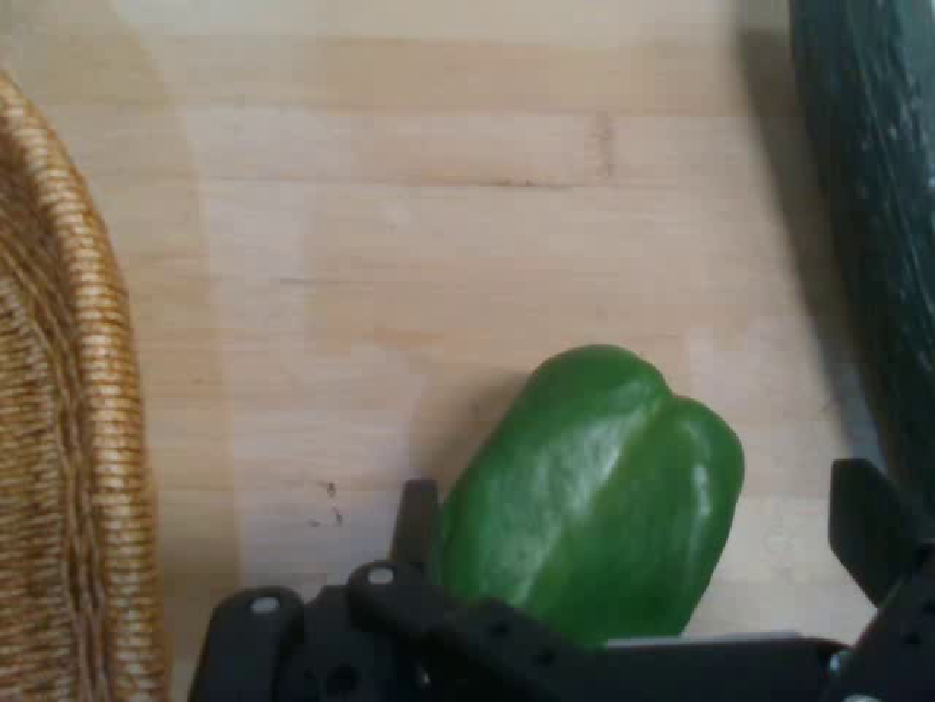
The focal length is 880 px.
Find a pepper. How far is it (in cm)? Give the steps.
Location: (589, 515)
Endpoints: (484, 445), (717, 561)
Apparent size = √((717 − 484)² + (561 − 445)²) = 260 px
Actual size ≈ 6.1 cm
Distance from the camera = focal length × actual size ÷ apparent size = 880 × 6.1 ÷ 260 = 20.6 cm
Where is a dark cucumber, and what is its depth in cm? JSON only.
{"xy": [865, 51], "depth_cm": 23.5}
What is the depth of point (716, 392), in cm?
27.0
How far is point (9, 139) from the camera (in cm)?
20.2
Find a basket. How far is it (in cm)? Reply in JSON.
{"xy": [79, 576], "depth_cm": 25.2}
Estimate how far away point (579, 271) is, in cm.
27.4
